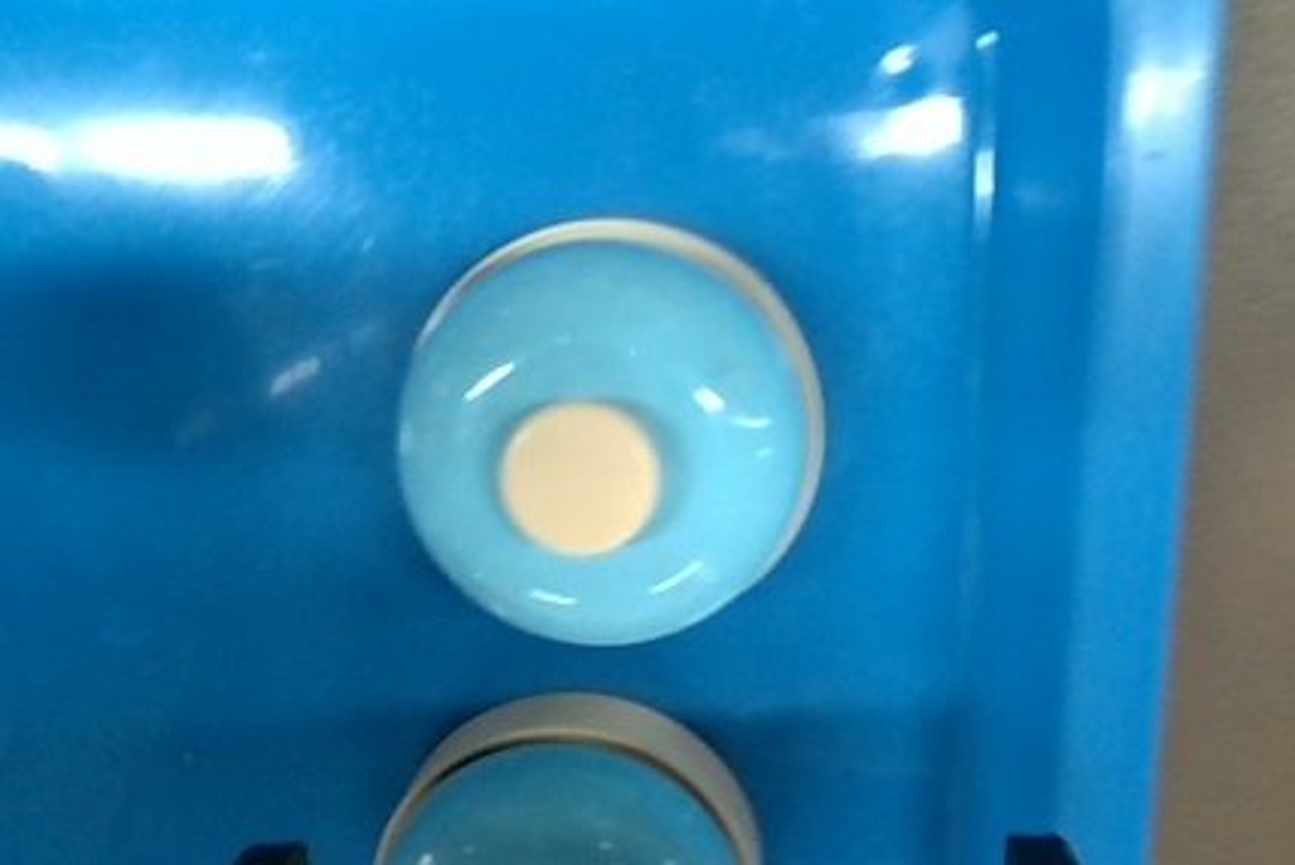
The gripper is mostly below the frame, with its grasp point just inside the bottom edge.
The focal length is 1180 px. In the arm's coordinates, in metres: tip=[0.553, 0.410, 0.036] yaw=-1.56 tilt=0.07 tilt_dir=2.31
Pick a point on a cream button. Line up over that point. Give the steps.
Cream button: at (583, 465)
Going straight down, the gripper lands at: (666, 817)
Error right in the image ~ -0.007 m
Error up in the image ~ 0.057 m
Image right, in the arm's axes = (cos(yaw), sin(yaw)) = (cos(-1.56), sin(-1.56)) = (0.011, -1.000)
Image up, in the arm's axes = (-sin(yaw), cos(yaw)) = (1.000, 0.011)
Move = error right * image right + error up * image up = -0.007 * (0.011, -1.000) + 0.057 * (1.000, 0.011) = (0.057, 0.008) m
Target = tip + move = (0.553, 0.410) + (0.057, 0.008) = (0.610, 0.418) m
Length of the move = sqrt(0.057**2 + 0.008**2) = 0.058 m
Lined up before moving (within 0.02 m)? 0.058 >= 0.02, so no
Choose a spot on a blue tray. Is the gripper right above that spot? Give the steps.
Blue tray: at (186, 34)
Going straight down, the gripper lands at: (666, 817)
Error right in the image ~ -0.075 m
Error up in the image ~ 0.118 m
Image right, in the arm's axes = (cos(yaw), sin(yaw)) = (cos(-1.56), sin(-1.56)) = (0.011, -1.000)
Image up, in the arm's axes = (-sin(yaw), cos(yaw)) = (1.000, 0.011)
Move = error right * image right + error up * image up = -0.075 * (0.011, -1.000) + 0.118 * (1.000, 0.011) = (0.117, 0.076) m
Target = tip + move = (0.553, 0.410) + (0.117, 0.076) = (0.670, 0.486) m
Length of the move = sqrt(0.117**2 + 0.076**2) = 0.140 m
Lined up (within 0.02 m)? 0.140 >= 0.02, so no
